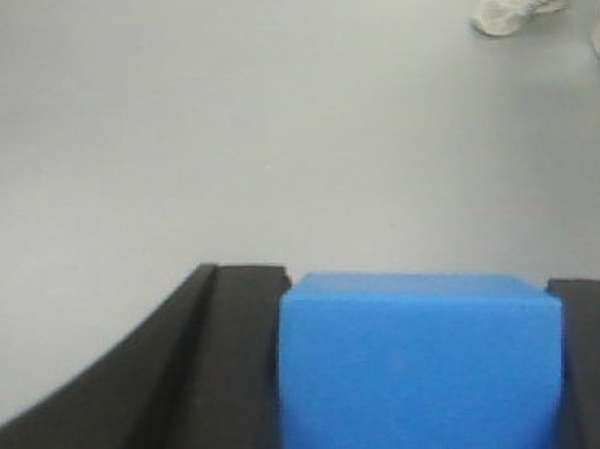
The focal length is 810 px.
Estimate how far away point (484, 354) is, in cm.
10.0
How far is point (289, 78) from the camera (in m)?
1.597
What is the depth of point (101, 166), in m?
1.338
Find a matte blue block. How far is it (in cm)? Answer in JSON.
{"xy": [419, 428], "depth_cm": 9.9}
